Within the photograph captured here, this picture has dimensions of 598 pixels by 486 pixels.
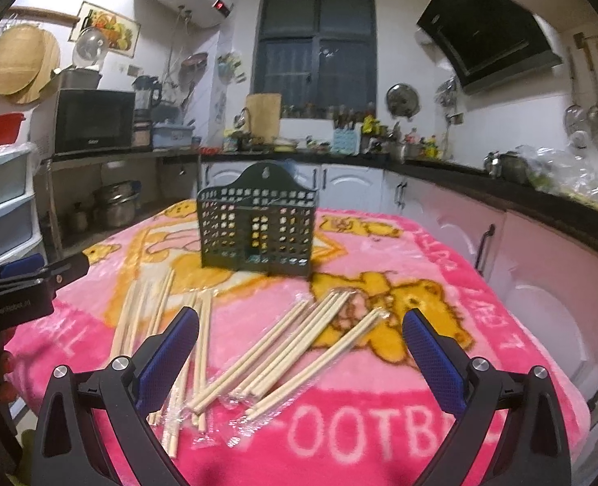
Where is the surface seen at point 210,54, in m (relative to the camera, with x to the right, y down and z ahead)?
(-0.748, -1.581, 1.570)

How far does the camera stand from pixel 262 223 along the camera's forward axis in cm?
35.4

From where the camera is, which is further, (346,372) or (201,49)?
(201,49)

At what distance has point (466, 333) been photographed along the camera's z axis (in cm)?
23.5

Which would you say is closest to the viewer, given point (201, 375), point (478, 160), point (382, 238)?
point (201, 375)

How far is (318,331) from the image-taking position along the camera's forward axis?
0.797 ft

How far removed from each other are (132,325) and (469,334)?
0.388 m

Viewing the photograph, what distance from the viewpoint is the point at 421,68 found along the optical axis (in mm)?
1624

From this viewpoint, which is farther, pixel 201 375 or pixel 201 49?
pixel 201 49

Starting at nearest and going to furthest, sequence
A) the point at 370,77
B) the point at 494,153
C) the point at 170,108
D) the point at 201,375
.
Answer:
the point at 201,375, the point at 494,153, the point at 170,108, the point at 370,77

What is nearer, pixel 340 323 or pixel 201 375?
pixel 201 375

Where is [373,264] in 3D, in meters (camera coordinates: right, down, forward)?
(0.128, 0.037, 0.415)

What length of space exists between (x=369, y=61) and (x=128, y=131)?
206.3 cm

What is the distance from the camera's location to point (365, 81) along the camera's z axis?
6.130ft

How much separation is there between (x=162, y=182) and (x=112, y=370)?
77.91 inches

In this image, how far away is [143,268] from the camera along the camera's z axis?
1.164 ft

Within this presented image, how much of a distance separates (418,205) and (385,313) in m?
0.742

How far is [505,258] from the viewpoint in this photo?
352 millimetres

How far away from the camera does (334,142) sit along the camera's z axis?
6.411ft

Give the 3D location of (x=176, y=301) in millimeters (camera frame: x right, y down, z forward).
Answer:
(-154, 73, 284)

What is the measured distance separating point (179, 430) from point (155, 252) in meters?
0.361

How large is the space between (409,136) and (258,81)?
1480 millimetres

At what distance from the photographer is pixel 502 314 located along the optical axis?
26.1 centimetres
